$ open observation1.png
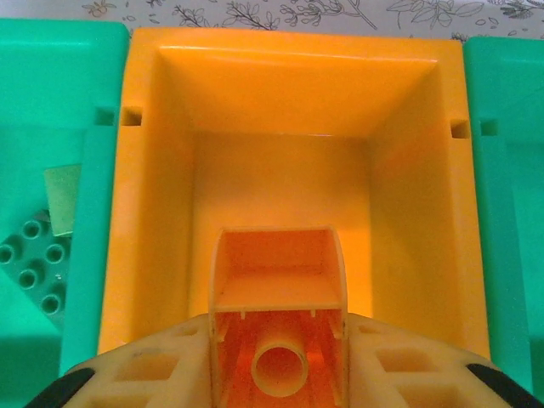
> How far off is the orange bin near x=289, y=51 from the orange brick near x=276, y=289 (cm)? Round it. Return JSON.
{"answer_cm": 8}
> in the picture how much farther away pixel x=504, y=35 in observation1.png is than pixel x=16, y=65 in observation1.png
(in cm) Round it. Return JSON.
{"answer_cm": 9}
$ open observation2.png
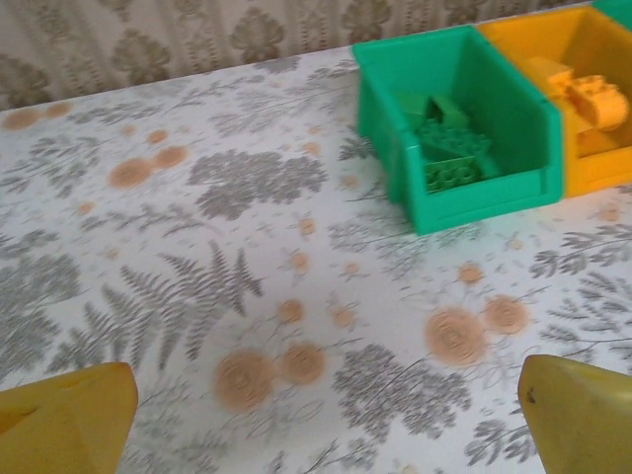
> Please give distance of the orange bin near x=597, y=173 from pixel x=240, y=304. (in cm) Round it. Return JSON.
{"answer_cm": 29}
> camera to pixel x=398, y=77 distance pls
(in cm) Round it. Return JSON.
{"answer_cm": 37}
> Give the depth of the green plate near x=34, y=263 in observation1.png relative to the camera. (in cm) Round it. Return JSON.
{"answer_cm": 15}
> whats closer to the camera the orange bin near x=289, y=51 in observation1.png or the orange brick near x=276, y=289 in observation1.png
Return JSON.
{"answer": "orange brick"}
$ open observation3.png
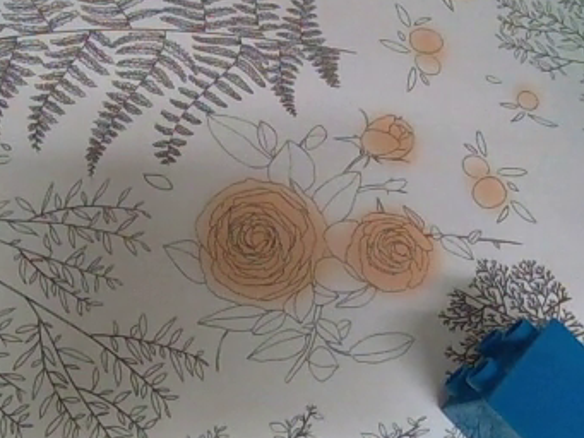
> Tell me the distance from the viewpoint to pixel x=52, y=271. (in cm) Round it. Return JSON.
{"answer_cm": 19}
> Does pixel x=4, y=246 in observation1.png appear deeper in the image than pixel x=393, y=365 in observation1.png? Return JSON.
{"answer": true}
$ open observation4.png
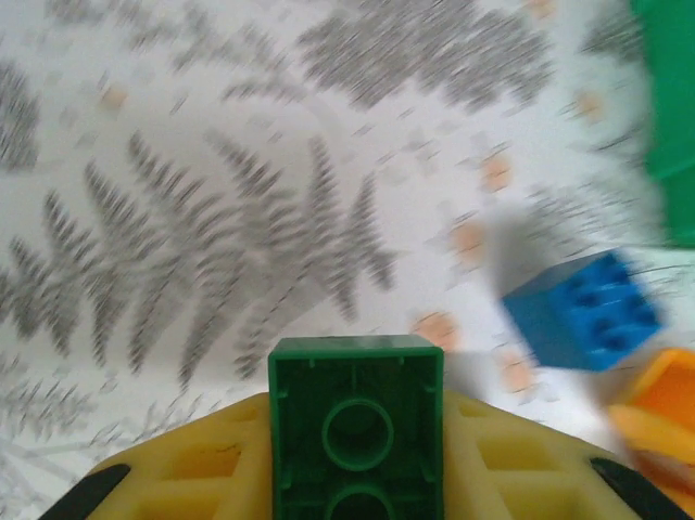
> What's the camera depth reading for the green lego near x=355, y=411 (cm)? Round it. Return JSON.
{"answer_cm": 8}
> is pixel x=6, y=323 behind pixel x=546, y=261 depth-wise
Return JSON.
{"answer": false}
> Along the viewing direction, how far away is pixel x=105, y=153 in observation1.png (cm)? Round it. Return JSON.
{"answer_cm": 11}
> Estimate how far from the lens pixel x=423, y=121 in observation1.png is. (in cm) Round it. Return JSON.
{"answer_cm": 13}
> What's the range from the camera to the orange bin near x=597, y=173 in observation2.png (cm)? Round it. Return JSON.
{"answer_cm": 30}
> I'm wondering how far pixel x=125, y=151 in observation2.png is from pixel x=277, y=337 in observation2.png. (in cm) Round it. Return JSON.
{"answer_cm": 26}
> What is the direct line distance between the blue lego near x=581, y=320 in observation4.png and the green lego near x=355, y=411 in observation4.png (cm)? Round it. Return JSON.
{"answer_cm": 10}
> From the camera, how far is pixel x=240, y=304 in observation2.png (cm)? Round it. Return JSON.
{"answer_cm": 29}
